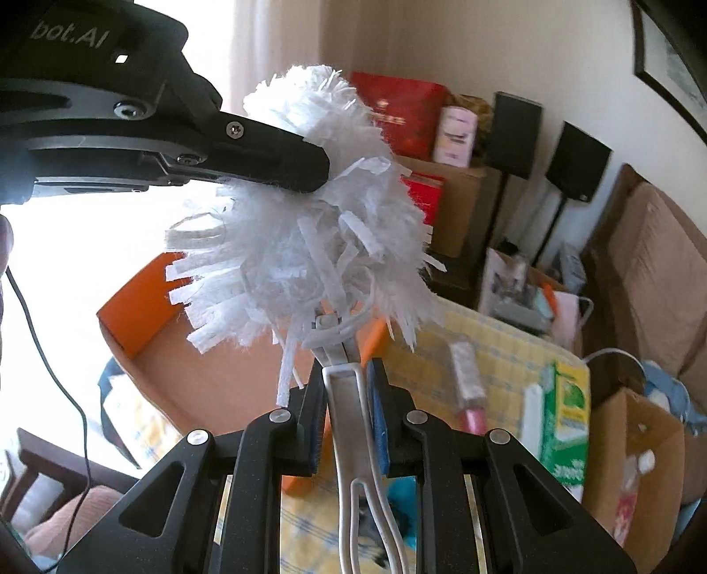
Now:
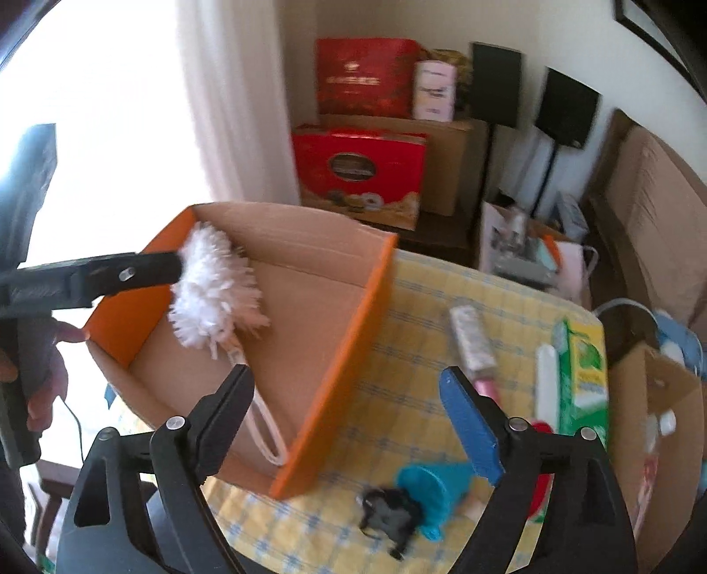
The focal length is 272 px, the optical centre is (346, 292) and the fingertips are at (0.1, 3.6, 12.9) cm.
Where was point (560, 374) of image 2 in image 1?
[544, 410]
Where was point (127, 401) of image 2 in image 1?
[143, 391]
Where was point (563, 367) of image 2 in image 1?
[548, 404]
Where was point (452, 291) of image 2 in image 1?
[451, 327]
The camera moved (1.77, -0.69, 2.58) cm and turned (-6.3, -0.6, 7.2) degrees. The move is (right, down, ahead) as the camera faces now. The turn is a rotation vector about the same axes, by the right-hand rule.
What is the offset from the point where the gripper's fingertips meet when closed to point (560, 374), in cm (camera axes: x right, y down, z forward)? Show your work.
Same point in image 1: (544, 410)
Lens distortion: too large to triangulate
Depth ~ 22.2 cm
Right of the camera ~ 23.6 cm
Down from the camera ~ 9.0 cm
From the fingertips = (right, down, depth) - fingertips = (23.6, 9.0, 22.2) - (0.1, 3.6, 12.9) = (23.5, 5.4, 9.3) cm
If I closed now, would that point be between the fingertips? no
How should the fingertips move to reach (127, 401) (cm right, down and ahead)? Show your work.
Same point in image 1: (143, 391)
Lens distortion: too large to triangulate
Depth ~ 15.3 cm
Right of the camera ~ -17.7 cm
Down from the camera ~ 8.8 cm
From the fingertips = (right, down, depth) - fingertips = (-17.7, 8.8, 15.3) - (0.1, 3.6, 12.9) = (-17.8, 5.2, 2.4) cm
If I closed now, would that point be between the fingertips? no
